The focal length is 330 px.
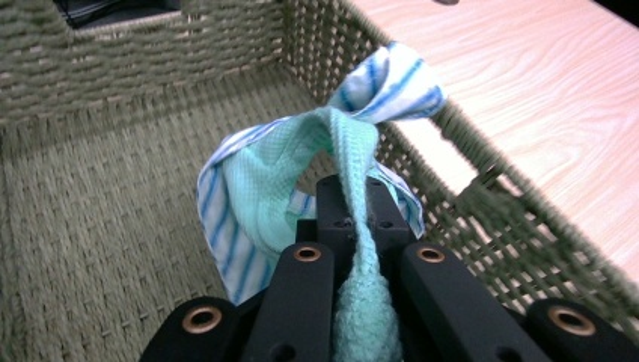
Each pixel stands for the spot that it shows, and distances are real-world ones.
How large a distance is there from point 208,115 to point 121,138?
7.3 cm

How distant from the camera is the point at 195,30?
0.276 metres

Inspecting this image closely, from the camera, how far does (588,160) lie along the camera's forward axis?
33.3 centimetres

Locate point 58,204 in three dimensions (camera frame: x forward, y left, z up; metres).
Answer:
(0.234, 0.189, -0.017)

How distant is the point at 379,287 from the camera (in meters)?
0.075

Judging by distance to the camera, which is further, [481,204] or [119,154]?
[119,154]

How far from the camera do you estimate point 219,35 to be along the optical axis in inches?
11.35

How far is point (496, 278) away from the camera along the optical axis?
0.192 m

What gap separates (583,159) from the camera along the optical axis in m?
0.333

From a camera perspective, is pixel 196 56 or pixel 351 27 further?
pixel 196 56

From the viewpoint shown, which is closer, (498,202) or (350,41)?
(498,202)

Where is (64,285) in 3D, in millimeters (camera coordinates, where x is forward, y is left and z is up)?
(206, 162, -66)

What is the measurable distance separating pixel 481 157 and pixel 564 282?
0.227 ft

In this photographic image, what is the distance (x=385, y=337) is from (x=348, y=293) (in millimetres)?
12

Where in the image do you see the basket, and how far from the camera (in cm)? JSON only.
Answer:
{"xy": [113, 77], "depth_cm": 27.1}

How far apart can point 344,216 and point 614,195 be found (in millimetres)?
357

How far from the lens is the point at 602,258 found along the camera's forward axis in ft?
0.442

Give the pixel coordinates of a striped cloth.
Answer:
[392,85]

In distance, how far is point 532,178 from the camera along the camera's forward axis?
31.0 cm
